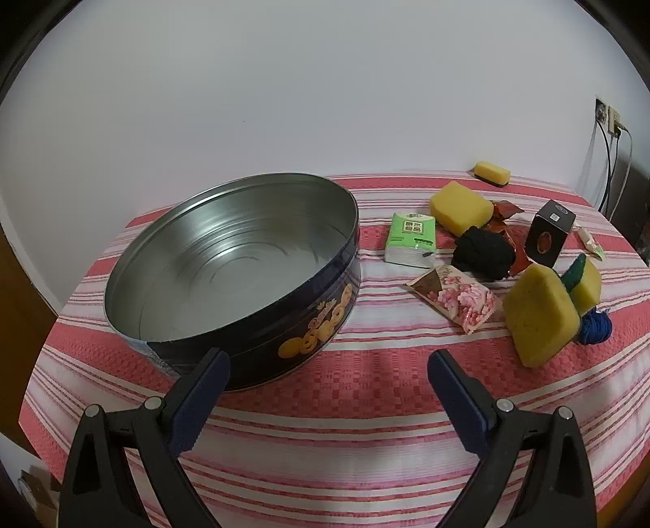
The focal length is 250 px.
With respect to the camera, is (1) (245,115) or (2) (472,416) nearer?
(2) (472,416)

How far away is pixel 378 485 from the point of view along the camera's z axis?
0.351 feet

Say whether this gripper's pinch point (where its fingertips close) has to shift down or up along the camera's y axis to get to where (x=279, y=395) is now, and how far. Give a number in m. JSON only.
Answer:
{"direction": "down", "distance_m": 0.046}

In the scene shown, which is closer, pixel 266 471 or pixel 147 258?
pixel 266 471

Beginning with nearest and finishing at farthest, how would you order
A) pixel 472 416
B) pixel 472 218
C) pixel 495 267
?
pixel 472 416
pixel 495 267
pixel 472 218

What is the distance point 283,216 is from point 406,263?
0.157m

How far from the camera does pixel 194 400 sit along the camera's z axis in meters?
0.070

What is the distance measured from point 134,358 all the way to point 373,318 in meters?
0.238

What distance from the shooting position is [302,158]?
1.355 feet

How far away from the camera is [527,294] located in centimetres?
14.3

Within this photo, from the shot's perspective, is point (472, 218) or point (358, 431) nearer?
point (358, 431)

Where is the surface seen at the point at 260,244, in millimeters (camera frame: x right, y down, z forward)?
(-77, -41, 289)

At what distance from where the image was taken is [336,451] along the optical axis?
0.127 metres

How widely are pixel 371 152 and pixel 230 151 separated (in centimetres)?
25.7

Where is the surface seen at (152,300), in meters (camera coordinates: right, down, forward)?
(-0.199, 0.024, 0.239)

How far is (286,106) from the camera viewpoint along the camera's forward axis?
0.343 metres

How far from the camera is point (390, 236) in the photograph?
23.7cm

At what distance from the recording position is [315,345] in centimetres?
17.3

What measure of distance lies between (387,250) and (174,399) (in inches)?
8.34

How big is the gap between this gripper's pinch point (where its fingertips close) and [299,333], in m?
0.030

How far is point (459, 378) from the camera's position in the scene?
0.258ft

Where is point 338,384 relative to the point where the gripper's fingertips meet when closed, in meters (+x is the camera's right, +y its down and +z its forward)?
(0.009, 0.037, 0.031)

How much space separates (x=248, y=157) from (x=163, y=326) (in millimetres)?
333

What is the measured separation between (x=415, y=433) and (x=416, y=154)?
44.1 cm

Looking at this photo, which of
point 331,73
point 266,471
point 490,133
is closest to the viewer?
point 266,471

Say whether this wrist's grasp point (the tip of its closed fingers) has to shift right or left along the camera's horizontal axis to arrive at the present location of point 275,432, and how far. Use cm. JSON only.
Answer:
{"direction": "left", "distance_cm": 3.2}

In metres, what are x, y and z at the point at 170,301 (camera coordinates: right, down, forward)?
(-0.172, 0.024, 0.240)
